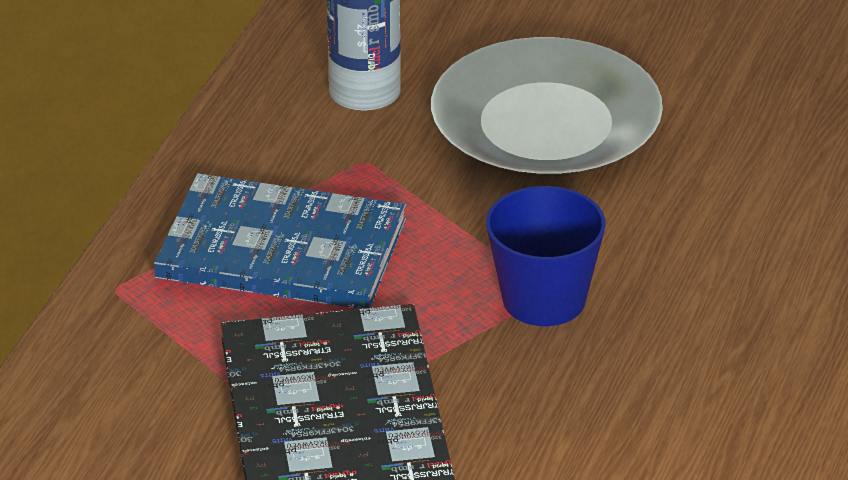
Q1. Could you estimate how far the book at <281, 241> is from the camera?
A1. 3.01 metres.

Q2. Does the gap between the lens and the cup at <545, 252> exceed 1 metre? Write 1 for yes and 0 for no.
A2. 1

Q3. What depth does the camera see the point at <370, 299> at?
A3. 2.98 metres.

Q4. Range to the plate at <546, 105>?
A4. 3.17 metres.

